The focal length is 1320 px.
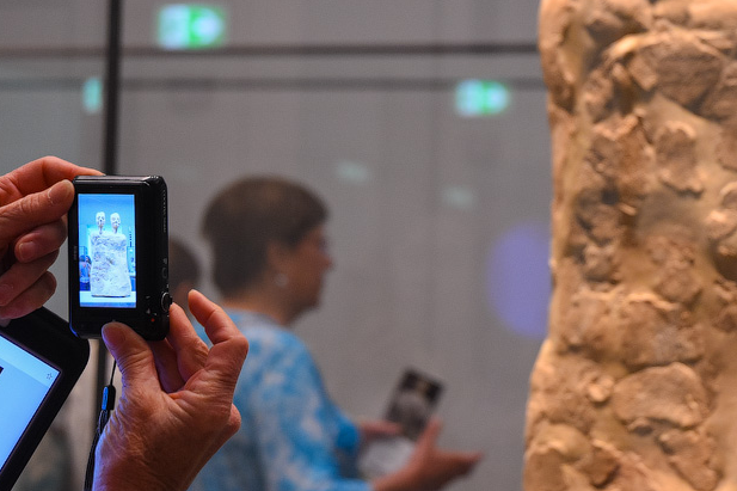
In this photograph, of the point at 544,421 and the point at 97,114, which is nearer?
the point at 544,421

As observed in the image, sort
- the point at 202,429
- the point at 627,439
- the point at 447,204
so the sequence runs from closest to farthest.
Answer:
the point at 202,429
the point at 627,439
the point at 447,204

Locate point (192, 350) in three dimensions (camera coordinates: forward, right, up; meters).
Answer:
(1.12, -0.15, -0.09)

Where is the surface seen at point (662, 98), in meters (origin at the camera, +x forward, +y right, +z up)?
(2.14, 0.48, 0.24)

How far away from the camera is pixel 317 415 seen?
2.73 metres

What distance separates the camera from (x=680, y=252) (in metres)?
2.15

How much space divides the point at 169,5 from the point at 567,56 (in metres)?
1.75

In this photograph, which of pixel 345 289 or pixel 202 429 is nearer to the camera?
pixel 202 429

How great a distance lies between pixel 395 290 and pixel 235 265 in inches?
23.6

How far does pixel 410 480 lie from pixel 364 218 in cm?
74

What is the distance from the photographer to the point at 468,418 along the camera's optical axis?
349 cm

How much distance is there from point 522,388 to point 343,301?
21.0 inches

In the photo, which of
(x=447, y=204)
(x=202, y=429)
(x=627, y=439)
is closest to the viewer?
(x=202, y=429)

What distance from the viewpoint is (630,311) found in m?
2.17

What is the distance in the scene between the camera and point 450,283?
137 inches

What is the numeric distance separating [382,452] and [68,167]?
218cm

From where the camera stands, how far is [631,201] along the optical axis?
216 cm

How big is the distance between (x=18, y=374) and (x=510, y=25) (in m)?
2.32

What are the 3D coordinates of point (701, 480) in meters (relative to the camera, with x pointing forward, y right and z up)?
(2.16, 0.54, -0.38)

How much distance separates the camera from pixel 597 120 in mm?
2170

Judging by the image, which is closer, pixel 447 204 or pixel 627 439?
pixel 627 439

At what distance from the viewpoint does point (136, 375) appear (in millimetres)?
1097

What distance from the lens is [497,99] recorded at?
3.45m
